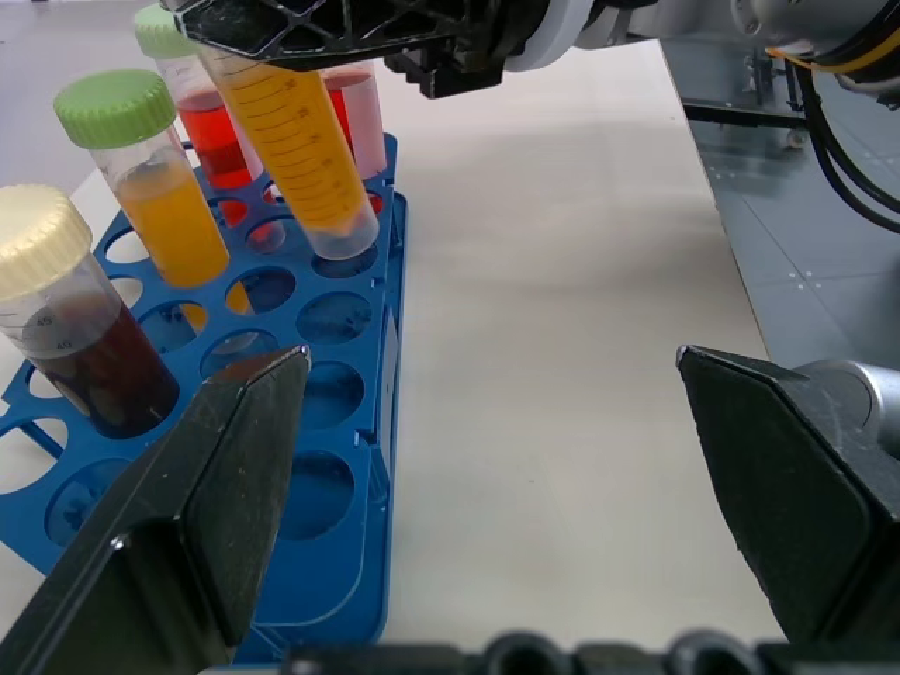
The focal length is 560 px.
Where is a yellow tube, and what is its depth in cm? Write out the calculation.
Location: (298, 148)
Opposite edges: (260, 160), (337, 119)
Size in pixels = √((337 - 260)² + (160 - 119)²) = 87 px
Physical size ≈ 2.9 cm
Depth = focal length × physical size / size in pixels = 560 × 2.9 / 87 = 18.7 cm
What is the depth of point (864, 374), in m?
0.315
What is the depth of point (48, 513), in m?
0.159
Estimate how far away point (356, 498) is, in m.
0.154
